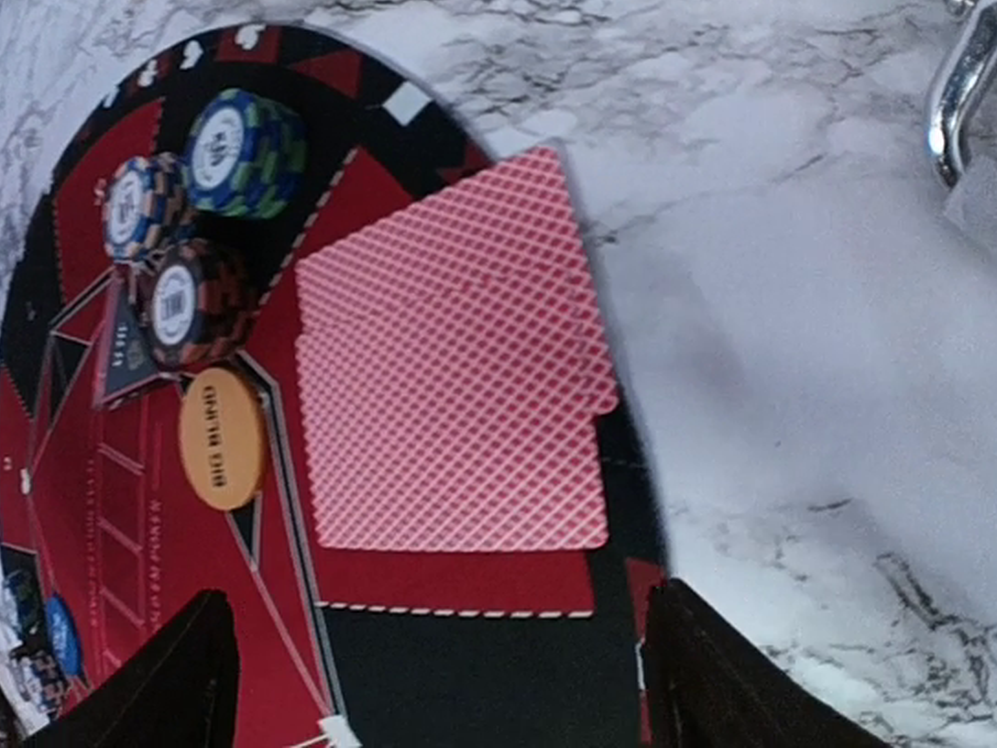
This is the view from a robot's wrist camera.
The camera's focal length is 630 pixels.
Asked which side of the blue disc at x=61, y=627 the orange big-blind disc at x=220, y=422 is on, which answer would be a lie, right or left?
Left
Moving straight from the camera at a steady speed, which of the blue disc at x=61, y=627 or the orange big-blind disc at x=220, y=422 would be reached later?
The blue disc
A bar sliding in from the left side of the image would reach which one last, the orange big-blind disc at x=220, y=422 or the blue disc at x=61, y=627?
The orange big-blind disc
